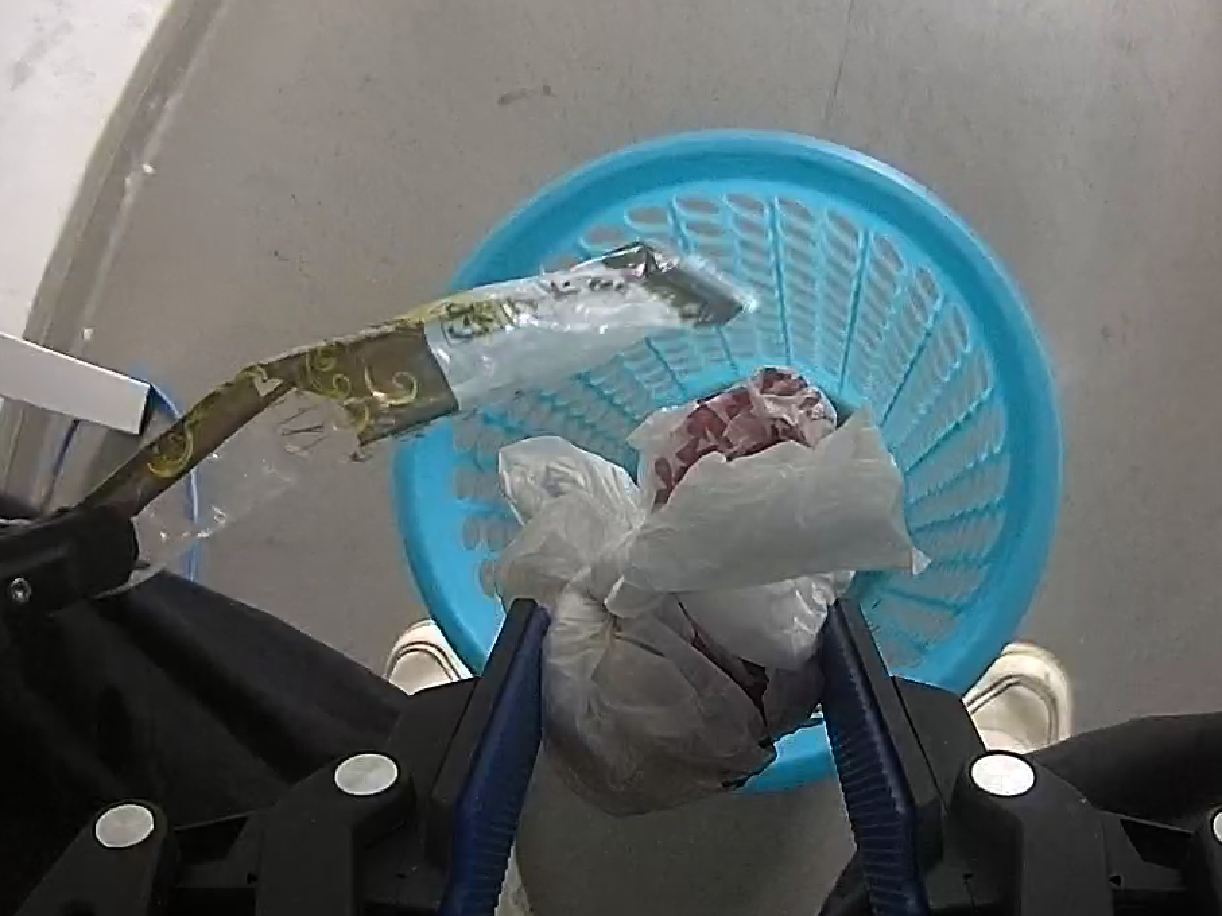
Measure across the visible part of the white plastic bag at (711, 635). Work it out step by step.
Physical size ≈ 4.8 cm
Edges: (699, 459), (723, 788)
Size in pixels = √((723 − 699)² + (788 − 459)²) = 330 px
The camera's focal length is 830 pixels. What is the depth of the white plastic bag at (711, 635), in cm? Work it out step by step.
Depth = focal length × physical size ÷ size in pixels = 830 × 4.8 ÷ 330 = 12.1 cm
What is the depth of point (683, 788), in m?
0.110
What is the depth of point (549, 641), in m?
0.112
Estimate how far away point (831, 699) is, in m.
0.106
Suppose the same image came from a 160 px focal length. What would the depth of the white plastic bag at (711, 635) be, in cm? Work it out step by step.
Depth = focal length × physical size ÷ size in pixels = 160 × 4.8 ÷ 330 = 2.3 cm
